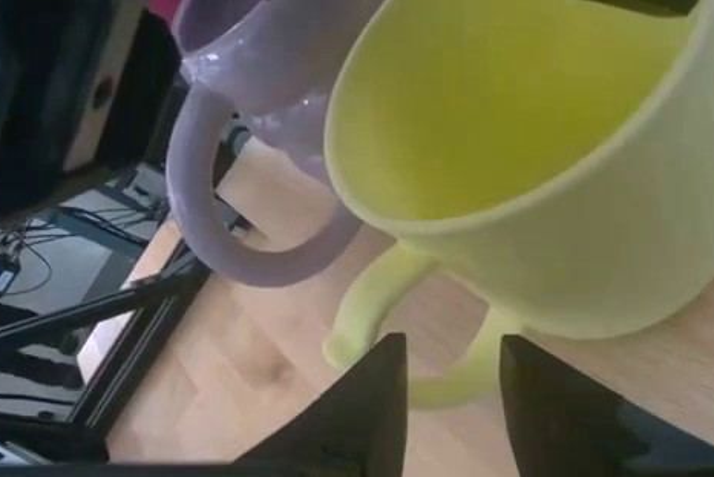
Please say distance from gripper finger tip until the handle near (270, 269). Give it in millimeters. Format: JSON
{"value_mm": 107}
What's the move from fingertips to the lilac mug, per gripper axis (millimeters)? Format: JSON Positive means right and up and forward.
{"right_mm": -53, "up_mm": 66, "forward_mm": 53}
